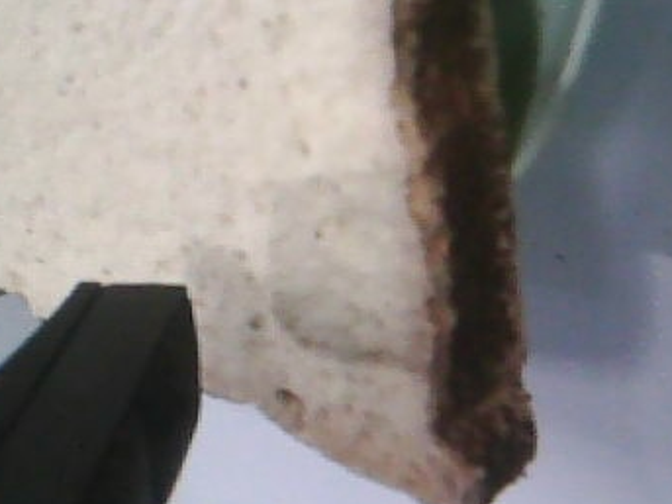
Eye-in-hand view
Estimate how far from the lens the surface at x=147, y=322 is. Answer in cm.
10.2 centimeters
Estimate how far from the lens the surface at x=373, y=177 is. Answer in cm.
11.0 centimeters
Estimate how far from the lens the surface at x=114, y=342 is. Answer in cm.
9.9 centimeters
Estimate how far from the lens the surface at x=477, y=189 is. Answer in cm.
10.9 centimeters
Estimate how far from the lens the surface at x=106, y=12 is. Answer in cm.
13.5 centimeters
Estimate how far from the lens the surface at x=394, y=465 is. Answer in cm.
12.2 centimeters
